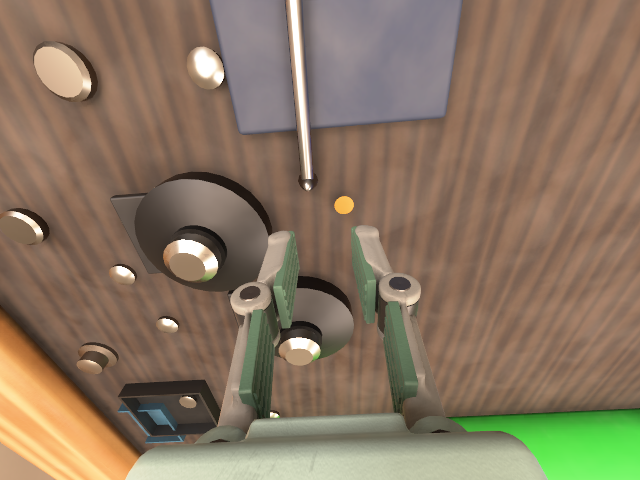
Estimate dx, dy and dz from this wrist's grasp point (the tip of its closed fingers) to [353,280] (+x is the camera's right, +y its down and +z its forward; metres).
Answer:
(0.032, 0.030, 0.145)

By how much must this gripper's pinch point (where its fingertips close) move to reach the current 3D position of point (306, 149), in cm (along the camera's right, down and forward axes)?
(-1.2, -7.6, 5.8)

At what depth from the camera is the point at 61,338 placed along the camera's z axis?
325mm

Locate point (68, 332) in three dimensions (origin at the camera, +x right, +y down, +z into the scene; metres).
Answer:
(-0.293, 0.108, 0.319)

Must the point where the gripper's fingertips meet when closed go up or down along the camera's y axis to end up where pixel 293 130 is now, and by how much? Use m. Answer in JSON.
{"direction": "up", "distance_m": 0.091}

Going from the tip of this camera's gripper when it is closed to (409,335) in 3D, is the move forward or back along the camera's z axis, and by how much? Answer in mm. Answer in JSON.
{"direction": "back", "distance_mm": 54}

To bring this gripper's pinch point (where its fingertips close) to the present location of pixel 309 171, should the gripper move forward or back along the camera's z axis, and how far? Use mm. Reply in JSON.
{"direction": "forward", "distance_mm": 67}

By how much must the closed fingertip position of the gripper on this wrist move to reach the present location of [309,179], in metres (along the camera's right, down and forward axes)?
(-0.010, -0.057, 0.069)

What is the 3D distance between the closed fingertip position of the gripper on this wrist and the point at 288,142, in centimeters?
11.6

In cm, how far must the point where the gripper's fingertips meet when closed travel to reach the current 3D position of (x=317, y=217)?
11.2

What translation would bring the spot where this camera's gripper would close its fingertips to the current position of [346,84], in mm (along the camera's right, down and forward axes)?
(15, -115, 46)

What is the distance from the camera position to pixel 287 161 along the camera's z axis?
217 millimetres

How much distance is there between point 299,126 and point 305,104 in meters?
0.014

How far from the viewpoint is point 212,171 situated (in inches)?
8.68

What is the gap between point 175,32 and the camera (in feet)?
0.569

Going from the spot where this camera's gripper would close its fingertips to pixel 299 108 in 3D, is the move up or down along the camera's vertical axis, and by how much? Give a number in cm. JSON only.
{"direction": "up", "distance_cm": 9.8}

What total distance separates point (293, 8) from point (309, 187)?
103 mm

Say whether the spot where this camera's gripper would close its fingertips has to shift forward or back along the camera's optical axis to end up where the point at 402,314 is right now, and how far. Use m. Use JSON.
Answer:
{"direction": "back", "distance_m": 0.046}

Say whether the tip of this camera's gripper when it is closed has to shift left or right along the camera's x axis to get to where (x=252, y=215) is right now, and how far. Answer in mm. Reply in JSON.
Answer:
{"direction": "left", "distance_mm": 55}
